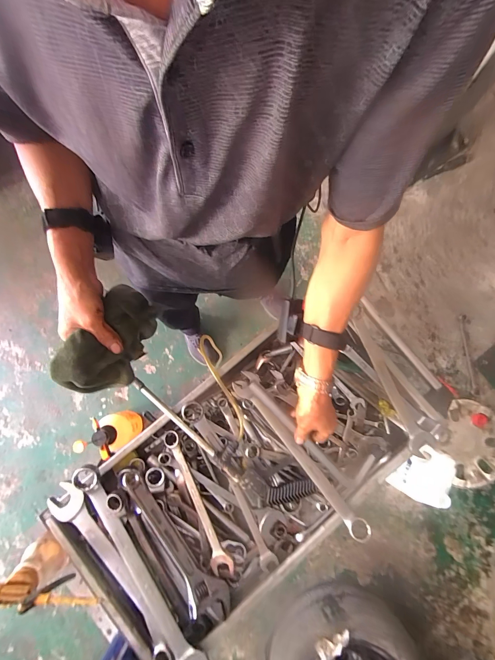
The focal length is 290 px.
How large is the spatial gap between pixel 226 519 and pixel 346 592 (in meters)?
0.901

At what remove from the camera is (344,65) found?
0.196m

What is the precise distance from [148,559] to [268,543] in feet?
0.680

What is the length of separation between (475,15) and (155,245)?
377mm

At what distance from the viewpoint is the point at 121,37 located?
165 millimetres

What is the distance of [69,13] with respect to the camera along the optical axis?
0.161 metres

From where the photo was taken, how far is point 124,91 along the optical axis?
0.192 metres

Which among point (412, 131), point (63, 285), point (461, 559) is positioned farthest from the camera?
point (461, 559)

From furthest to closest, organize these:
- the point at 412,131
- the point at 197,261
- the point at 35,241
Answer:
the point at 35,241 > the point at 197,261 > the point at 412,131

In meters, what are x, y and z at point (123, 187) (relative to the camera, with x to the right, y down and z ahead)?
(-0.132, -0.149, 0.314)

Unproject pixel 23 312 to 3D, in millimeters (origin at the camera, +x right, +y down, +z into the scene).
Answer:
(-984, -72, 1251)

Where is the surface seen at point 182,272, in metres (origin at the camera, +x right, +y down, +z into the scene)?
(-0.106, -0.090, 0.470)

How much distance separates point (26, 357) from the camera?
3.989 ft

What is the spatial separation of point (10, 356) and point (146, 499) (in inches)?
44.54

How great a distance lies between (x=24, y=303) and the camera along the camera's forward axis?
4.117 ft

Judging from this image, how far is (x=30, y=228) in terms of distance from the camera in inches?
56.73

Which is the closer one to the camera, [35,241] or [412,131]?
[412,131]

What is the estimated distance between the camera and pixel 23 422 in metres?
1.159

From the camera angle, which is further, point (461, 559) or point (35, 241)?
point (35, 241)

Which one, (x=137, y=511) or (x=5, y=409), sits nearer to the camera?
(x=137, y=511)

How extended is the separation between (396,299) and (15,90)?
1.364 m

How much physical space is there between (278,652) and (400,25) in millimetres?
1558

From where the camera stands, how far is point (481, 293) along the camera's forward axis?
136.3cm
